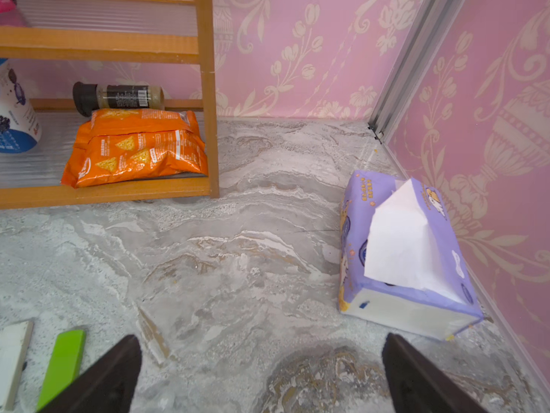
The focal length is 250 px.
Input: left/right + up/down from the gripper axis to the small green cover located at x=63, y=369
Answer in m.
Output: 0.142 m left, 0.090 m down
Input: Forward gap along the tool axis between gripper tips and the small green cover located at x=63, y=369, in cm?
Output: 4.9 cm
